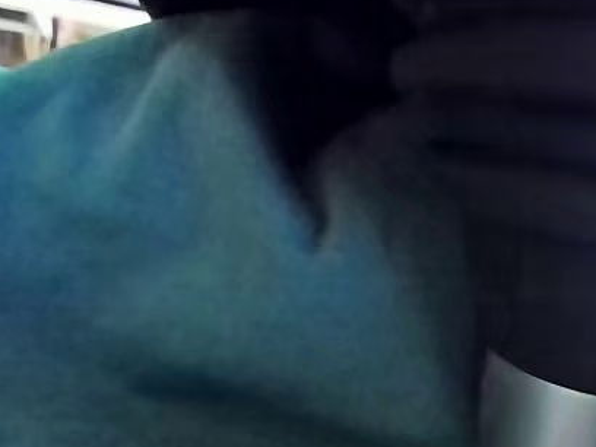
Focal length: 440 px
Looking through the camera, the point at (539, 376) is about 6 cm away.
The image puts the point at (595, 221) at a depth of 5 cm.
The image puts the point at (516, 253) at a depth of 6 cm.
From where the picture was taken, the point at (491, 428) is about 6 cm away.
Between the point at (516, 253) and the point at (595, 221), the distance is 1 cm.
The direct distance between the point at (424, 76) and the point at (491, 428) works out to 5 cm.
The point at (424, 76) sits 6 cm from the camera.
